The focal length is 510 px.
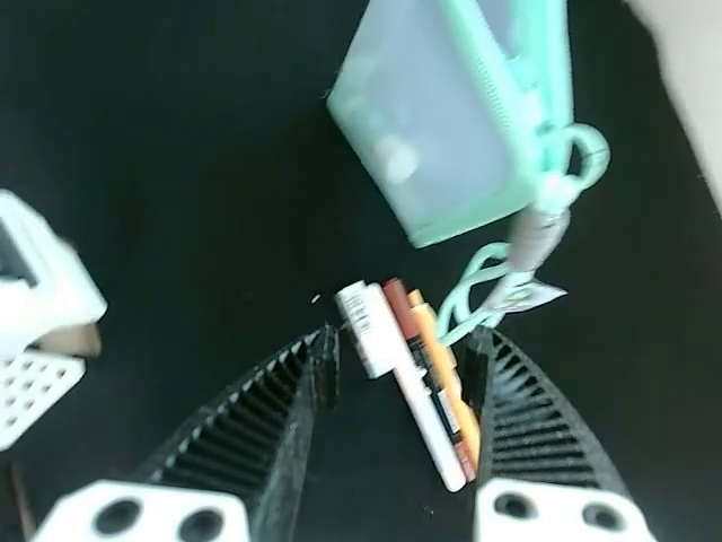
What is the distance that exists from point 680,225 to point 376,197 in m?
0.286

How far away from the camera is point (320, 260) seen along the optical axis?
367 millimetres

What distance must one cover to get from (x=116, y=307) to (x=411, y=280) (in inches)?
7.89

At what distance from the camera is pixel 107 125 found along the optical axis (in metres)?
0.337

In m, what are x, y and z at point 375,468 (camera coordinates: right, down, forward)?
(0.011, 0.135, 0.340)

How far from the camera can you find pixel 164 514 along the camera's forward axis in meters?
0.072

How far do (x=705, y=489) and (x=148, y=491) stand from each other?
0.484 metres

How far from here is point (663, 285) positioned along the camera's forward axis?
0.455m

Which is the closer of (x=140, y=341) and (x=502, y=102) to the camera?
(x=502, y=102)

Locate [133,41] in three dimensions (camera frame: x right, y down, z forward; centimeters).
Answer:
(-15.5, -15.4, 35.6)

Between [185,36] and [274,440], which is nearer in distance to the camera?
[274,440]

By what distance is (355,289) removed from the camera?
1.131ft

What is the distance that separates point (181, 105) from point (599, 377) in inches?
15.00

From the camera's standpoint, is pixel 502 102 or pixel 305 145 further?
pixel 305 145

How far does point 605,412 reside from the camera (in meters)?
0.406

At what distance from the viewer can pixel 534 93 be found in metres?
0.210

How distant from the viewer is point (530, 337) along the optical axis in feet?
1.326

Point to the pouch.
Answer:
(451, 125)
